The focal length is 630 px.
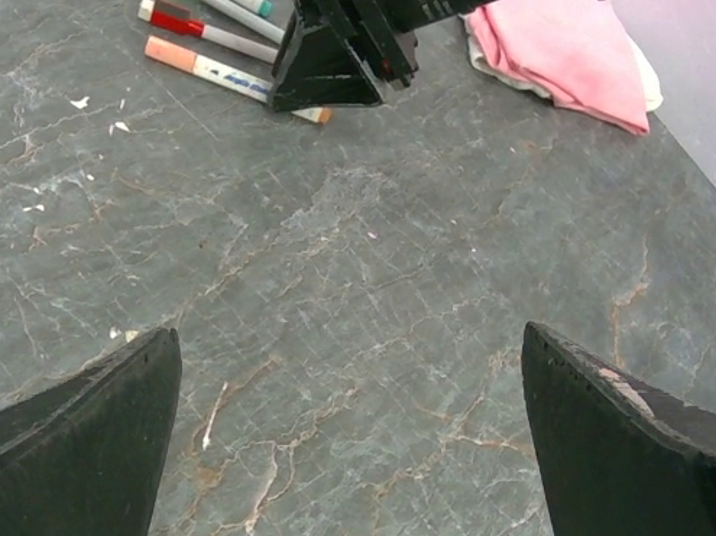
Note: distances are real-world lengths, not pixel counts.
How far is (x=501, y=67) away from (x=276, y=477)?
0.406 metres

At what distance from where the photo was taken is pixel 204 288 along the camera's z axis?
318mm

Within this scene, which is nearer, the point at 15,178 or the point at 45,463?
the point at 45,463

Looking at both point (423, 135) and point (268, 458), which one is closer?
point (268, 458)

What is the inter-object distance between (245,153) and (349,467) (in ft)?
0.635

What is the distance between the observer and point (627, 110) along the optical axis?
623mm

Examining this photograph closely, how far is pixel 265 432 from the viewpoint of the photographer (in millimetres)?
293

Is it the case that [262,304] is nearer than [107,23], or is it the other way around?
[262,304]

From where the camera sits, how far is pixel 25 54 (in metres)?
0.344

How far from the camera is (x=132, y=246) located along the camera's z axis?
1.025 feet

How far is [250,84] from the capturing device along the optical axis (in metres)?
0.402

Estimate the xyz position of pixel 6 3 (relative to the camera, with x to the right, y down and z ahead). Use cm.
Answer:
(-20.3, -15.3, 35.7)

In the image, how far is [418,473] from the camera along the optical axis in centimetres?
31.8

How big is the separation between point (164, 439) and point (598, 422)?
90mm

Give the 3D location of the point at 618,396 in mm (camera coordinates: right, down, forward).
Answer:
(41, 20, 98)

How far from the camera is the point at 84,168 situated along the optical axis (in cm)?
32.3

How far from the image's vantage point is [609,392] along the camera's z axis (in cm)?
10.0

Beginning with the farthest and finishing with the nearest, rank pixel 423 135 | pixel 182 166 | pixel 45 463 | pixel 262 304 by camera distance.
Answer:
1. pixel 423 135
2. pixel 182 166
3. pixel 262 304
4. pixel 45 463

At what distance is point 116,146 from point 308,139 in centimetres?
12.4

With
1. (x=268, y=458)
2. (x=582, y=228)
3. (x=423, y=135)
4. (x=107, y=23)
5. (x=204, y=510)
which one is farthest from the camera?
(x=582, y=228)

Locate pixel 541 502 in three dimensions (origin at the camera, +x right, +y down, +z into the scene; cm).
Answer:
(10.1, 12.9, 34.5)

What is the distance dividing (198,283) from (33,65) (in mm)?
157

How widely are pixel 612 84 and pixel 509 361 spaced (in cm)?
36.5
